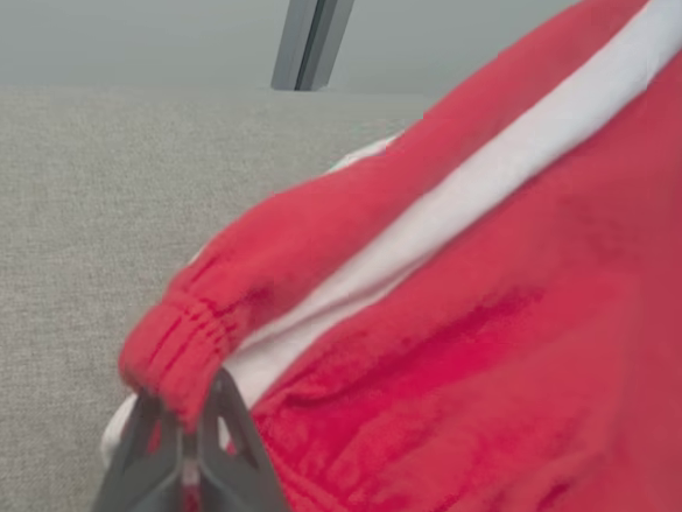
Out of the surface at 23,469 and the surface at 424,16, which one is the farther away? the surface at 424,16
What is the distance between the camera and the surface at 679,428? about 17.8 centimetres
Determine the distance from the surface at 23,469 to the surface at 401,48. about 59.5 centimetres
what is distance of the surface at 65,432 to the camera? about 13.0 centimetres
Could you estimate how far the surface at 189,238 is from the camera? about 20.1 centimetres
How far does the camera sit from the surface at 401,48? about 63.8 centimetres
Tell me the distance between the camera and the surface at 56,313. about 15.7 centimetres
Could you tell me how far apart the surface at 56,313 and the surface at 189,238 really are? about 5.8 centimetres
